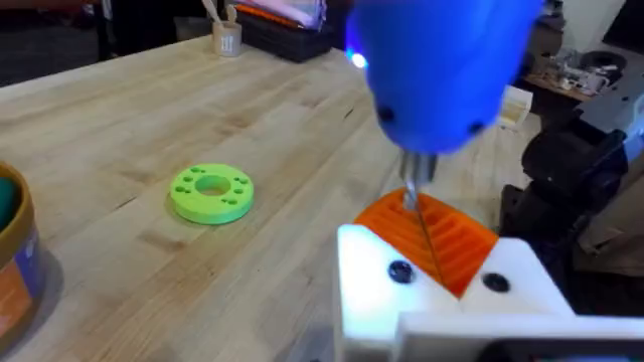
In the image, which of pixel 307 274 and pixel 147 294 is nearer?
pixel 147 294

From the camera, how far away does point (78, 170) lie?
1.390 feet

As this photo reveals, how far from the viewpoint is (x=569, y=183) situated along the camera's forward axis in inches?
14.70

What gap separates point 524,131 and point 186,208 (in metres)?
0.697

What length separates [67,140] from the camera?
465 millimetres

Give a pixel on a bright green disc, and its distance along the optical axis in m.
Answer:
(212,194), 0.425 m

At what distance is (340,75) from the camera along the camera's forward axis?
827mm

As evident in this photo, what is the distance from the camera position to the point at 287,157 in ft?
1.715

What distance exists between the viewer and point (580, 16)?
1736mm

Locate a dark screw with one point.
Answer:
[399, 272]

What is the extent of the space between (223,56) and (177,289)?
601 millimetres

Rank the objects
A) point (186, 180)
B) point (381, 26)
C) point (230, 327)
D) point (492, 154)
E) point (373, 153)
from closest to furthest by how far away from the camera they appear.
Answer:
point (381, 26) → point (230, 327) → point (186, 180) → point (373, 153) → point (492, 154)

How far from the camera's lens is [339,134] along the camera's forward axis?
606 millimetres

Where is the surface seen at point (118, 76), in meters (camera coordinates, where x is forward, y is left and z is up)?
(0.628, 0.345, 0.185)

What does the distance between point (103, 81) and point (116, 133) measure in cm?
16.7

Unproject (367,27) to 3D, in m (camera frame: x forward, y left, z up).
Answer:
(0.097, -0.013, 0.042)

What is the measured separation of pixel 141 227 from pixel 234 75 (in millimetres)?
432

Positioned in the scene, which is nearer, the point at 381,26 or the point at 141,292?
the point at 381,26

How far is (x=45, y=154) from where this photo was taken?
0.436 m
